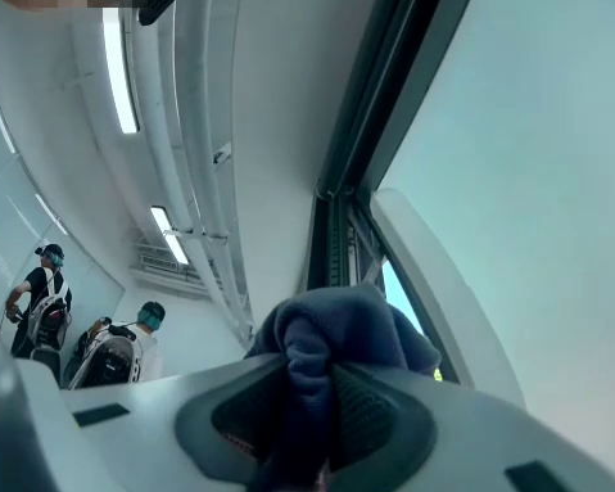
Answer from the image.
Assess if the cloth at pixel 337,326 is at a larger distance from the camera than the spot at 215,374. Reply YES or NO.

YES

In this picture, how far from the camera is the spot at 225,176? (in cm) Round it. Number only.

199

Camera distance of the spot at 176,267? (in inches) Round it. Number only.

139

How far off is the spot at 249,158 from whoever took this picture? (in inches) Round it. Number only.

20

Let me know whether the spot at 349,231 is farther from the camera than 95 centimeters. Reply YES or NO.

NO

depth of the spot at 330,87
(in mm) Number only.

368

